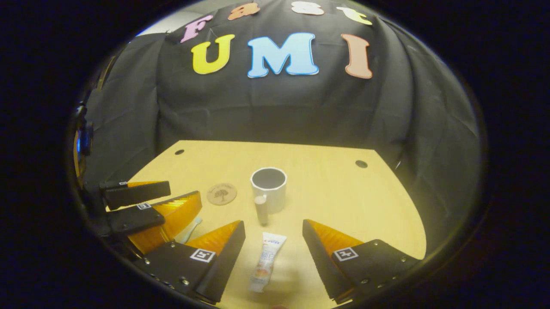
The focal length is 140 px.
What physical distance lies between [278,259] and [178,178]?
0.44 m

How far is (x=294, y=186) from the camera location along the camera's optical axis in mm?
391

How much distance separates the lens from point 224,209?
31.3 cm

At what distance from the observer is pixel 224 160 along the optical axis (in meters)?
0.52

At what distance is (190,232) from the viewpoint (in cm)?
23.3

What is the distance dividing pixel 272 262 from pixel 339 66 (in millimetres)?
815

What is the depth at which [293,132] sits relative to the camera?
27.62 inches

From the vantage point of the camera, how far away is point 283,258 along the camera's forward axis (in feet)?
0.65

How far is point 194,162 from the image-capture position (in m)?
0.50

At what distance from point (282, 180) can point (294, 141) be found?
1.512 feet

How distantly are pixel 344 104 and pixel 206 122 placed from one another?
810mm

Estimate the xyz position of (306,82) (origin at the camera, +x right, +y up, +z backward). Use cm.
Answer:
(14.4, 40.9, -55.3)

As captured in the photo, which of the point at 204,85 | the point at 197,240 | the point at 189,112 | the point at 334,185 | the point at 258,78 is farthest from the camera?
the point at 189,112

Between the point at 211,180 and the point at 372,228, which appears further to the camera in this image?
the point at 211,180

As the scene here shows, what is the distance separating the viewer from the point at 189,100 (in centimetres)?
71.1

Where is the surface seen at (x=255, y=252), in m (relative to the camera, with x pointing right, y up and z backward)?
(-0.041, -0.211, -0.213)

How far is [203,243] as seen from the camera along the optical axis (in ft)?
0.28

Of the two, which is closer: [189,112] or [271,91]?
[271,91]

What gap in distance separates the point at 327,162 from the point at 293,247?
36.3 cm

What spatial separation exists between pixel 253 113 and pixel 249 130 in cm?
10.7

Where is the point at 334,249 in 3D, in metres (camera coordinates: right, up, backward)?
(0.044, -0.078, -0.075)

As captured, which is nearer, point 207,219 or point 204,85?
point 207,219

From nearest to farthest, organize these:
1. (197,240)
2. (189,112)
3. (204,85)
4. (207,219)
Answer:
(197,240)
(207,219)
(204,85)
(189,112)
